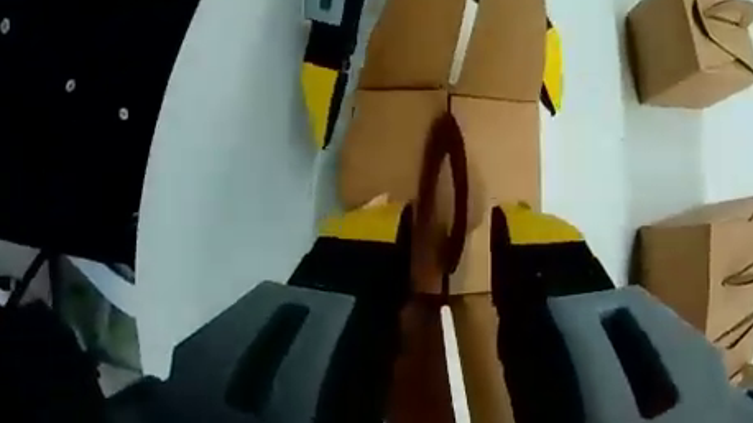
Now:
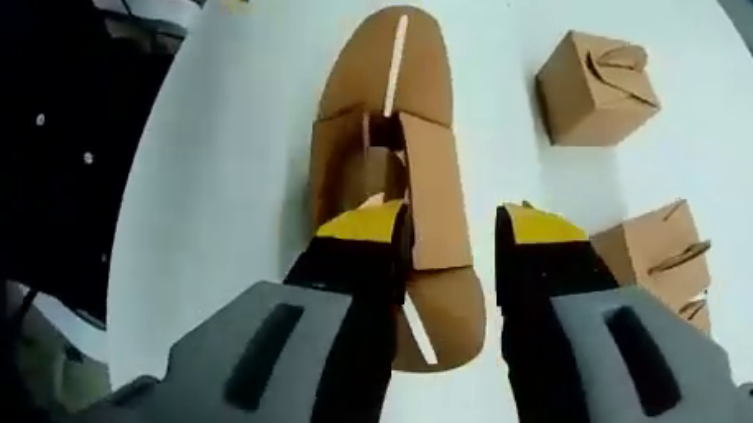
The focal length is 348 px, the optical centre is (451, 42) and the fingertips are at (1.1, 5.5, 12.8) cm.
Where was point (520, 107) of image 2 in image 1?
[608, 51]
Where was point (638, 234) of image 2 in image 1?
[722, 237]
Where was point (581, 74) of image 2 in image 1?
[685, 26]
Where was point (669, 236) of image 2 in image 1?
[751, 239]
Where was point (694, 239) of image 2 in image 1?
out of view
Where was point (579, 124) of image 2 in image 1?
[676, 84]
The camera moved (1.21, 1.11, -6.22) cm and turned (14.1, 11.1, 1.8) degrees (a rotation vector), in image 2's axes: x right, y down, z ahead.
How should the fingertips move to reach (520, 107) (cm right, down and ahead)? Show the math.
In image 1: (608, 51)
Lens distortion: small
Corrected for the turn = (608, 51) rotated by (-14.1, -11.1, -1.8) degrees = (538, 132)
Shift in y = 132 - 107 = 25 px
Pixels from centre = 132 - 42 = 90 px
Depth = (focal length * move down - pixels from centre * move ahead) / shift = (348 * 1.11 - 90 * (-6.22)) / 25 = (386.28 - (-559.8)) / 25 = 946.08 / 25 = 37.8 cm
Right of the camera ≈ 7.7 cm
Down from the camera ≈ 7.2 cm
Offset = (right, down, depth) - fingertips = (7.7, 7.2, 37.8) - (1.1, 5.5, 12.8) = (6.6, 1.7, 25.0) cm
Between the fingers? no
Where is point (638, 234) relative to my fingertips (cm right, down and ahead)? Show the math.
In image 1: (722, 237)
Lens distortion: too large to triangulate
Depth by eye ≈ 21.1 cm
Right of the camera ≈ 14.6 cm
Down from the camera ≈ 14.9 cm
Offset = (right, down, depth) - fingertips = (14.6, 14.9, 21.1) - (1.1, 5.5, 12.8) = (13.5, 9.4, 8.3) cm
Between the fingers? no
